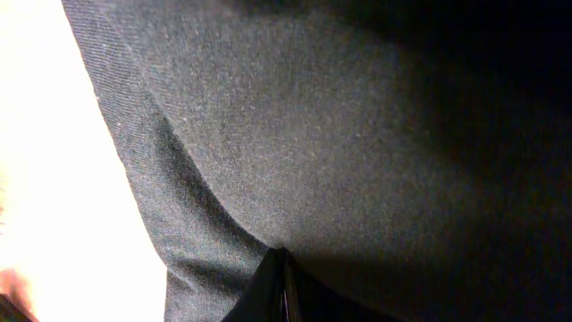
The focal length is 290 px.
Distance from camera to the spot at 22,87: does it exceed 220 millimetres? no
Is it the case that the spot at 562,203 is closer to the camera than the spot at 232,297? yes
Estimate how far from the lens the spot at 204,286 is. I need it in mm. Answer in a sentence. Seen from the camera, the spot at 204,286 lies at a depth of 128 millimetres.
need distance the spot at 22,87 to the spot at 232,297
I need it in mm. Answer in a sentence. The segment joining the spot at 22,87 and the spot at 232,297 has a length of 154 millimetres.
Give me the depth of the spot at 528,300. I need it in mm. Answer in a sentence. The depth of the spot at 528,300 is 69 millimetres.
